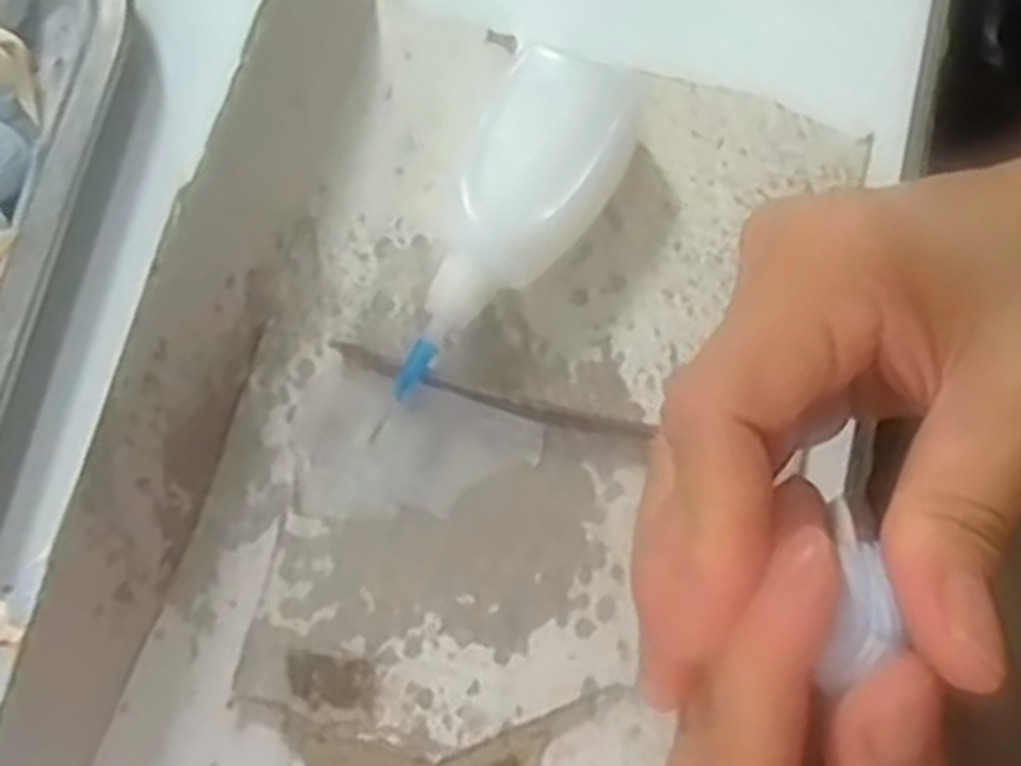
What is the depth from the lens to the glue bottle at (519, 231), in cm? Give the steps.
Opposite edges: (573, 55), (399, 402)
Physical size parallel to the image plane ≈ 10.8 cm
Apparent size = sqrt((573 - 399)^2 + (402 - 55)^2) = 388 px
Focal length ≈ 1170 px
Distance from the camera = focal length * physical size / apparent size = 1170 * 10.8 / 388 = 32.6 cm
